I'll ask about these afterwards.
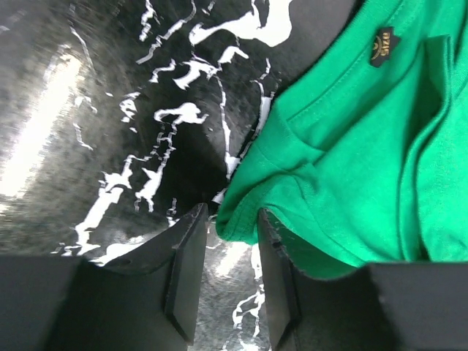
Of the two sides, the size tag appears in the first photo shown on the right.
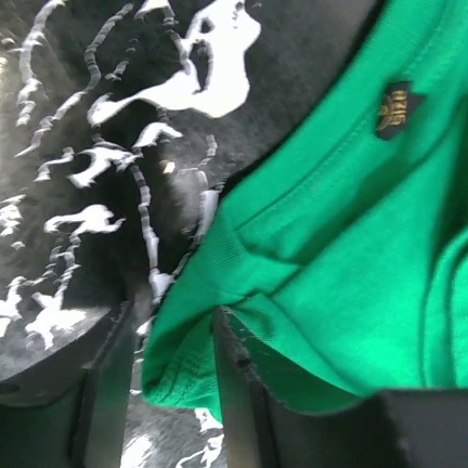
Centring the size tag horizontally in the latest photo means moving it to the left.
